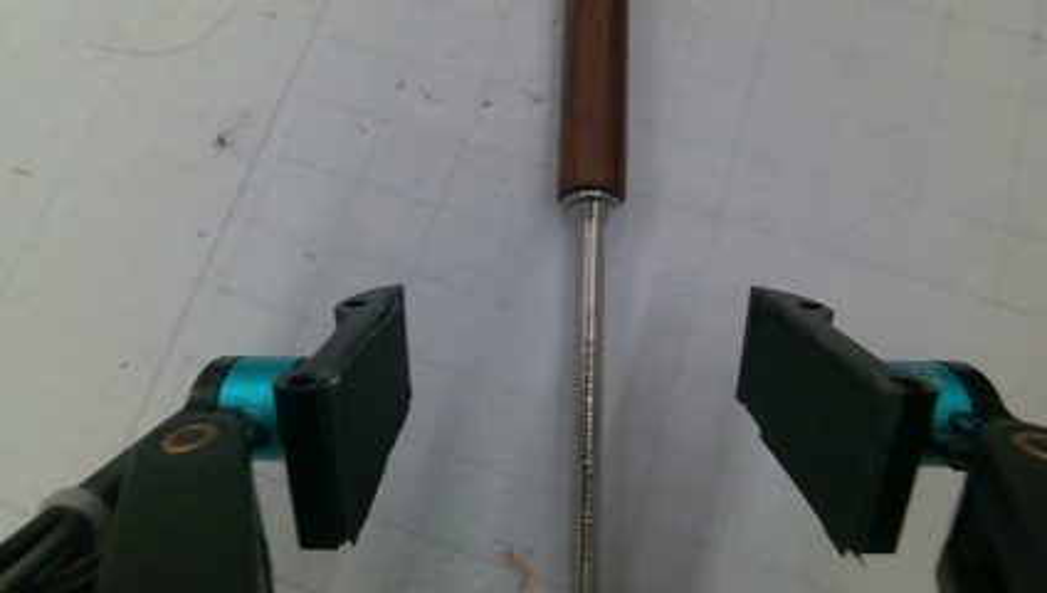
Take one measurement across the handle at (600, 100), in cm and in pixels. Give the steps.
Real size ≈ 1.6 cm
Edge pixels: (564, 99), (626, 101)
Apparent size = √((626 - 564)² + (101 - 99)²) = 62 px
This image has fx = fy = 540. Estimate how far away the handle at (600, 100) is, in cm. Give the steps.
Depth = focal length · real size / apparent size = 540 · 1.6 / 62 = 13.9 cm
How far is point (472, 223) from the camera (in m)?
0.14
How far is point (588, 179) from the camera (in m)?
0.13
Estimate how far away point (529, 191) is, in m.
0.14
